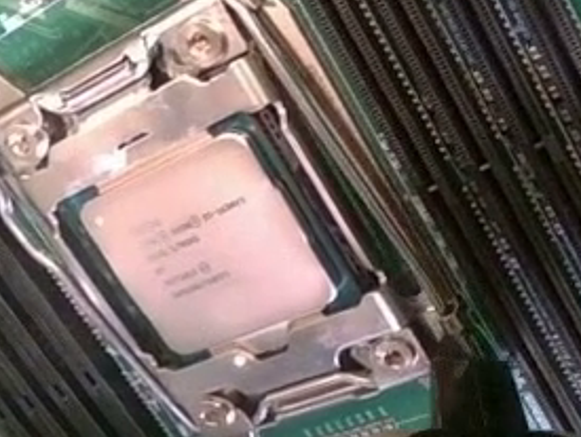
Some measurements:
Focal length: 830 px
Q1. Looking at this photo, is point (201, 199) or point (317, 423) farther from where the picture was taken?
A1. Point (317, 423) lies farther out.

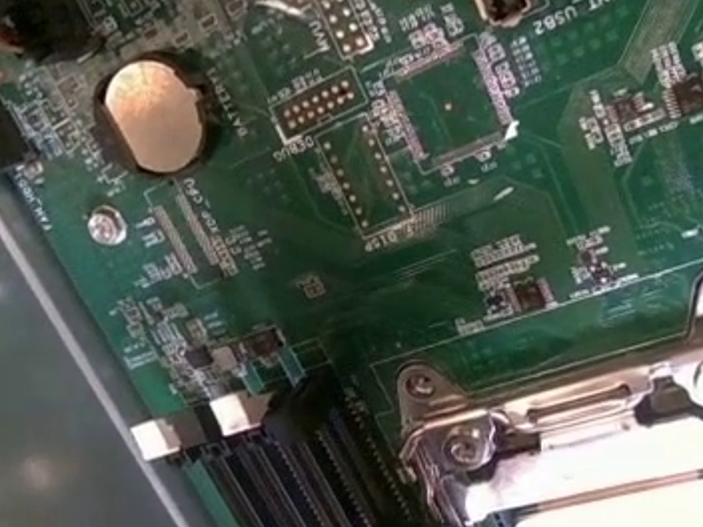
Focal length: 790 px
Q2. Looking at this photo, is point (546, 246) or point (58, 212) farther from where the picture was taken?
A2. Point (58, 212) lies farther out.

